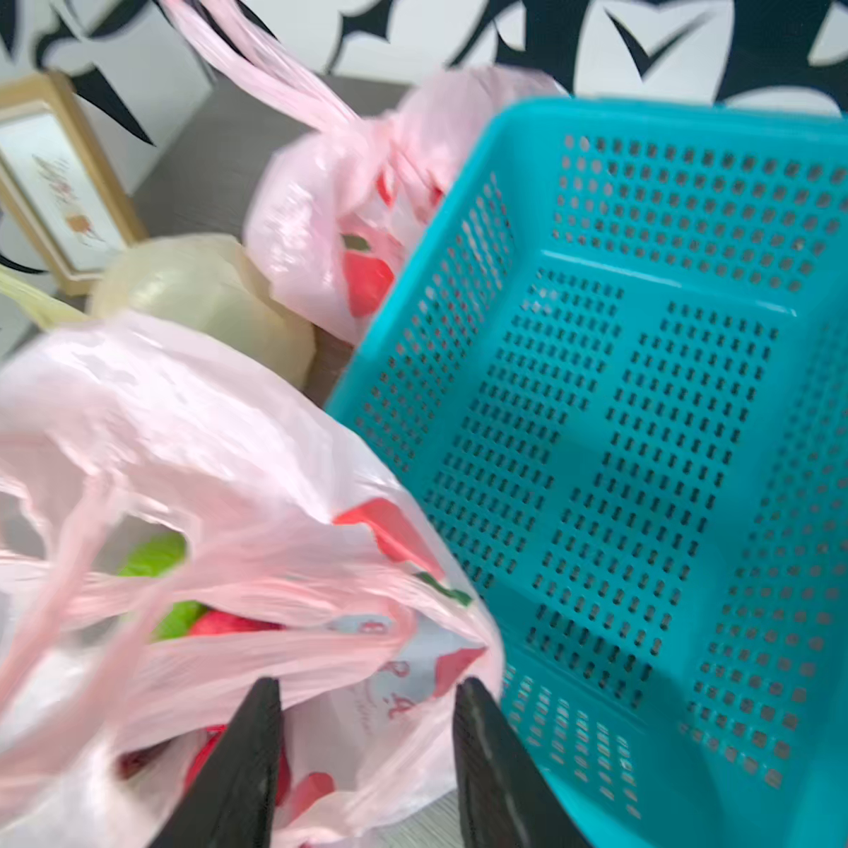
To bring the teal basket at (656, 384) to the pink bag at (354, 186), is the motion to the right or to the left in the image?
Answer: left
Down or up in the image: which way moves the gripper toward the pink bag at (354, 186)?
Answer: up
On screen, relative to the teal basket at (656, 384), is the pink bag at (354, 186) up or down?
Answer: up
